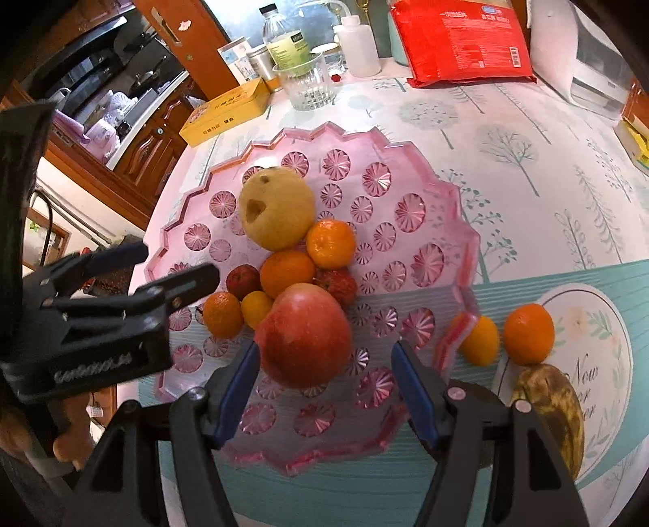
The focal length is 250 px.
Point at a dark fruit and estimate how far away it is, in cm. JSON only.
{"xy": [336, 282], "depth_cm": 18.5}
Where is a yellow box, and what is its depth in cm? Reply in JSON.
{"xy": [244, 103], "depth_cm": 34.4}
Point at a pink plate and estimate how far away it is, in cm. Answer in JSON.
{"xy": [368, 182], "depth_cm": 19.5}
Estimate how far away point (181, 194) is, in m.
0.355
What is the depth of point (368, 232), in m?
0.203
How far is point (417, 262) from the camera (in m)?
0.161
